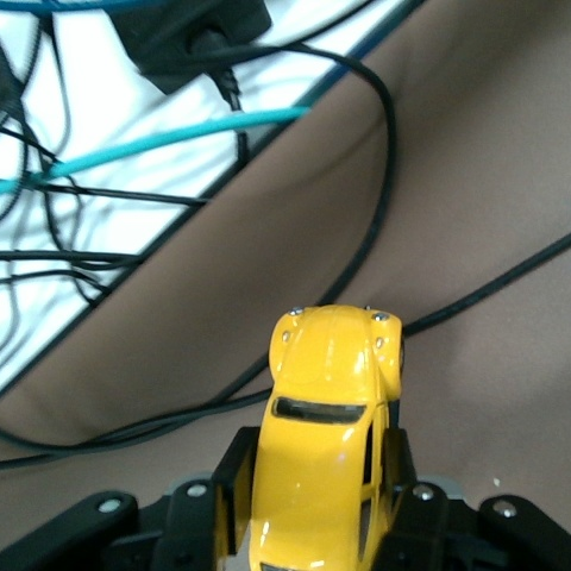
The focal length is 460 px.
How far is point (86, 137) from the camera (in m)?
0.302
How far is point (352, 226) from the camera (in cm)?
23.6
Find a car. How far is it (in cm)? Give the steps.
Pixel: (321, 506)
Edges: (259, 435), (380, 444)
Apparent size = √((380 − 259)² + (444 − 435)²) = 121 px
True size ≈ 3.9 cm
Depth = focal length × true size ÷ apparent size = 460 × 3.9 ÷ 121 = 14.8 cm
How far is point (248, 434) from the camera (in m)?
0.150
